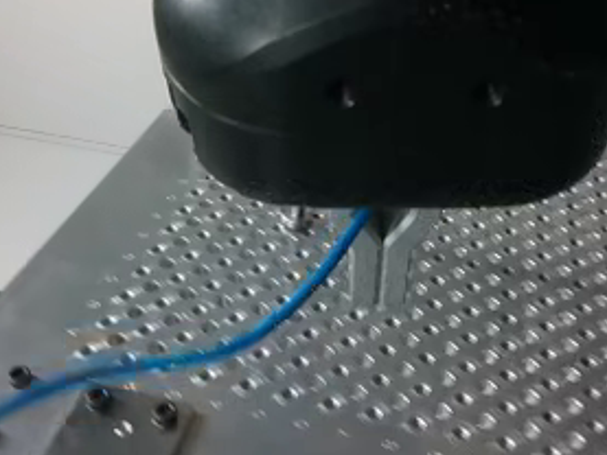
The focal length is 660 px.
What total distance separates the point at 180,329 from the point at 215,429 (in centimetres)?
6.4

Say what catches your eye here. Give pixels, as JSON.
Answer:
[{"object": "blue cable", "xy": [218, 348]}]

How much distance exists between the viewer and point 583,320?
356 millimetres

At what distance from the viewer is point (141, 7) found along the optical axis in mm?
1437

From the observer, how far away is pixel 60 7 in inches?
58.57

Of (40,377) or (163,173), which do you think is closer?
(40,377)

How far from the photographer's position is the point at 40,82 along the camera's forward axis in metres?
1.628

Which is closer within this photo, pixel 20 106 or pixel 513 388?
pixel 513 388

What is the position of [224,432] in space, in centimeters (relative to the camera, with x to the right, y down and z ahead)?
(-3.5, 9.0, 29.2)

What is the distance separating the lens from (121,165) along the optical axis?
45.5cm

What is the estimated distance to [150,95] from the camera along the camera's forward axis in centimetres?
157.4

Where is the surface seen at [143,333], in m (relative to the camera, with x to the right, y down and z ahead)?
(-0.081, 0.054, 0.338)

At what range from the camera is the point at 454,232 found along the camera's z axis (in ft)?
1.351

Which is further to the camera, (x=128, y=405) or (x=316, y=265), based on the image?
(x=316, y=265)

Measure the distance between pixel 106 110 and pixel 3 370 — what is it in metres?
1.405

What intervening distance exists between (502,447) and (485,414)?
0.056 feet

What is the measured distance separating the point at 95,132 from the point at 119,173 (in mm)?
1316

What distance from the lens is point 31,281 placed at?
362 mm
